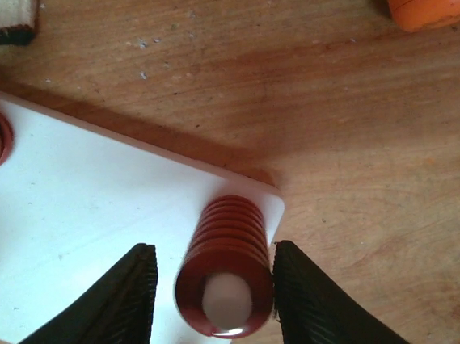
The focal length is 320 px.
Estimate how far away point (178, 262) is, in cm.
14.6
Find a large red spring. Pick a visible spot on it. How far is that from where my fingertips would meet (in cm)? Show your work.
Where the fingertips would meet: pixel (216, 256), depth ~ 9.6 cm
Large red spring: pixel (224, 291), depth ~ 8.4 cm
Forward = object depth - fingertip depth = 8.4 - 9.6 = -1.2 cm
Right of the fingertips ~ 0.2 cm
Down from the fingertips ~ 0.5 cm
Total distance = sqrt(forward**2 + right**2 + down**2) = sqrt((-1.2)**2 + 0.2**2 + 0.5**2) = 1.3 cm
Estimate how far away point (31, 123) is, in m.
0.141
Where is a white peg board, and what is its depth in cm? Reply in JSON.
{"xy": [82, 192], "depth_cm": 14.5}
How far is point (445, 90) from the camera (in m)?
0.141
